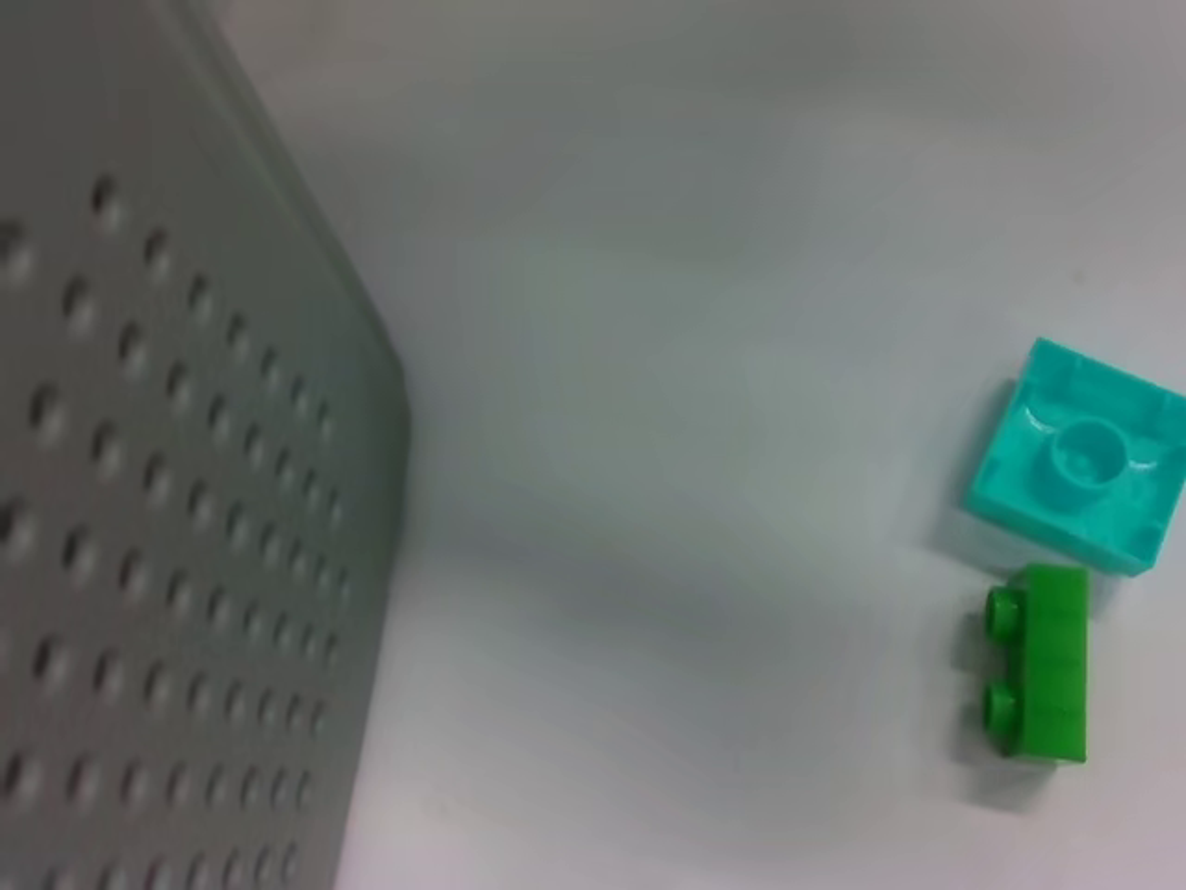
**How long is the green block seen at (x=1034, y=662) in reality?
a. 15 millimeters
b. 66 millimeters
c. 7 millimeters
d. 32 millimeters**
d. 32 millimeters

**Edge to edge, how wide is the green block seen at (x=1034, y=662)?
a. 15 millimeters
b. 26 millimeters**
a. 15 millimeters

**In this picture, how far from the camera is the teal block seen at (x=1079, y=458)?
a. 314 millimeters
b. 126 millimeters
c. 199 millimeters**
c. 199 millimeters

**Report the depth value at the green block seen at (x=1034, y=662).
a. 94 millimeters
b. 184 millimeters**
b. 184 millimeters

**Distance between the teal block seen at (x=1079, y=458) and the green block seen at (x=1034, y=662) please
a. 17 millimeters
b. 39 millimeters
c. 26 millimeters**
b. 39 millimeters

